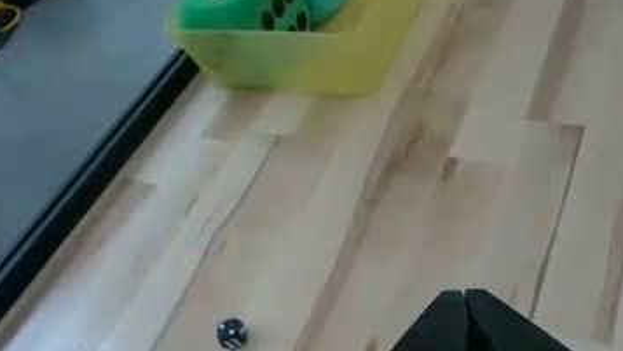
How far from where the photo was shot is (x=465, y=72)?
0.443 metres

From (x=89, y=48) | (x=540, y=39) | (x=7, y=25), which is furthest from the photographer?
(x=7, y=25)

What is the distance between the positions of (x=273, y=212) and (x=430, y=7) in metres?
0.243

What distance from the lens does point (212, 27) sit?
0.466 meters

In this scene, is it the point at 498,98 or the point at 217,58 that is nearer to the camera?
the point at 498,98

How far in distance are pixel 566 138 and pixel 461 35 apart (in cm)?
14.9

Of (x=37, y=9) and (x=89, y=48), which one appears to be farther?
(x=37, y=9)

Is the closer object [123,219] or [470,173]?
[470,173]

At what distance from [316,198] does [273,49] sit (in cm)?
12.7

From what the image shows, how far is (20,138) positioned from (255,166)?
2.224 metres

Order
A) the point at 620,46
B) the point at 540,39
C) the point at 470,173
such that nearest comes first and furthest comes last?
the point at 470,173, the point at 620,46, the point at 540,39

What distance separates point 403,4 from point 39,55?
2668 mm

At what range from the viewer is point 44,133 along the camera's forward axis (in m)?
2.372

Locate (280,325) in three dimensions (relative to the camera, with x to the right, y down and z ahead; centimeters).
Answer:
(-1.8, 9.3, 35.3)

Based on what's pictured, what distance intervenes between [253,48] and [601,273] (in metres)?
0.306

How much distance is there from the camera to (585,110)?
375 millimetres

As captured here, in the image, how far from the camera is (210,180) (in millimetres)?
462

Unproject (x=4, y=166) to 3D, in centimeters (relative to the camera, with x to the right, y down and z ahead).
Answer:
(-111.3, -2.5, 231.6)

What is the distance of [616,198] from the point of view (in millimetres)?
323

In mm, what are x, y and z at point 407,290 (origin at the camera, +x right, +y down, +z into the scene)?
(59, 70, 337)

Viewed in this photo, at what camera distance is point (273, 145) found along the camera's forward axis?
0.463m

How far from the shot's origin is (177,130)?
0.518 meters

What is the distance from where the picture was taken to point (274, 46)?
45.3cm
